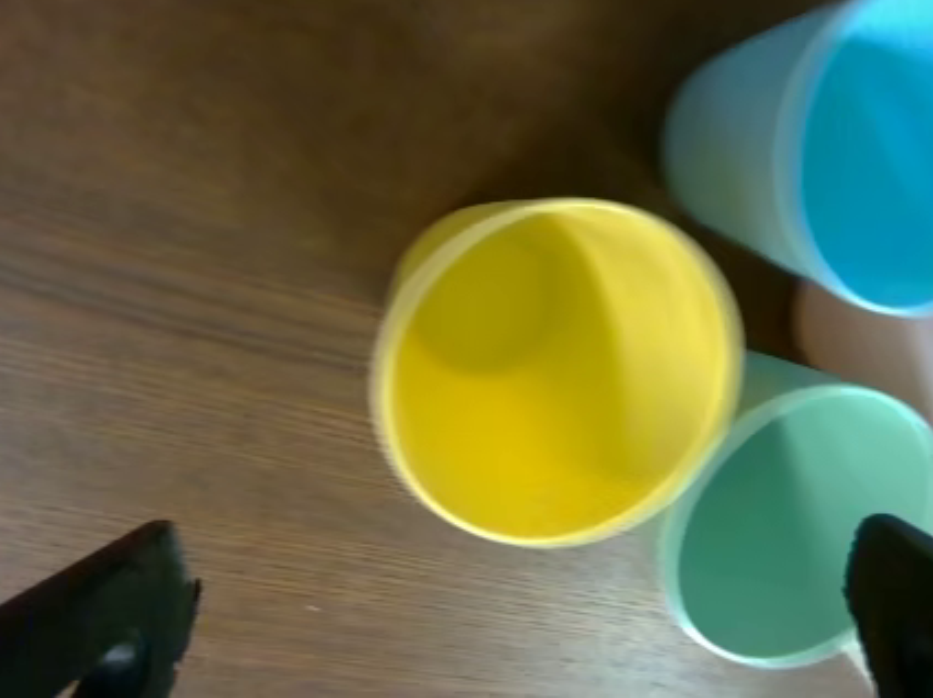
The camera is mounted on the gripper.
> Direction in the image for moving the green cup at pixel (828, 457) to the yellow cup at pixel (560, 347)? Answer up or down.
up
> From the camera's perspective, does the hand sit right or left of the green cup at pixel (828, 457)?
left
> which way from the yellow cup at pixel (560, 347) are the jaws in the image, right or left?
left
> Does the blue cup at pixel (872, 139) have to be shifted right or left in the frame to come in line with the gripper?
left
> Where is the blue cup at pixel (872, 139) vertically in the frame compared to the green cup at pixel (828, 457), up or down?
up
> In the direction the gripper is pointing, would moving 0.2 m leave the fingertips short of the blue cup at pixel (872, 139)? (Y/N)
N
